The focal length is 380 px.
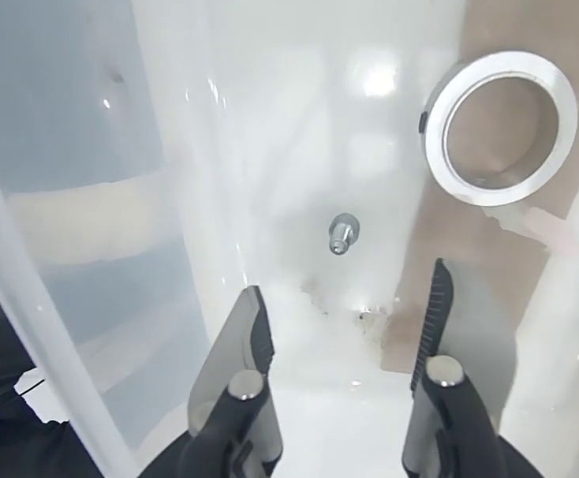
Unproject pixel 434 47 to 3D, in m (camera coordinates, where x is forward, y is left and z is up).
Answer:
(0.128, -0.049, 0.064)

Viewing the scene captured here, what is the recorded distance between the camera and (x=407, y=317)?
0.176 metres

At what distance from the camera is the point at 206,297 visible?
0.188 m

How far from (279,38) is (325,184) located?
0.053m

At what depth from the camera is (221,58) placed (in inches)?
5.54

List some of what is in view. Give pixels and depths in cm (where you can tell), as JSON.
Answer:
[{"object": "small silver metal stud", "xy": [343, 233], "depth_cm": 15.9}, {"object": "clear plastic bin", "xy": [77, 261]}]

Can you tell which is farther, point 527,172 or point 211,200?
point 211,200

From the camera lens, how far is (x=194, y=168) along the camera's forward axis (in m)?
0.160

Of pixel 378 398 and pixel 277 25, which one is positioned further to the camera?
pixel 378 398

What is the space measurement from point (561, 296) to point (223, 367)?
0.156m

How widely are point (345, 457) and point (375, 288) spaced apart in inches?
5.38

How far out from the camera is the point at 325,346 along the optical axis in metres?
0.192

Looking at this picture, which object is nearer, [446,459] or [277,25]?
[446,459]

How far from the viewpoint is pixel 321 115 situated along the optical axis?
0.471ft

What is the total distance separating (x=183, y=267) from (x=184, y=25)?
92 mm

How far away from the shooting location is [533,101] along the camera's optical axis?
0.127 metres

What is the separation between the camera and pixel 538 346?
172mm

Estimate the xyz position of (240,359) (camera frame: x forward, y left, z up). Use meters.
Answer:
(0.097, 0.012, -0.031)
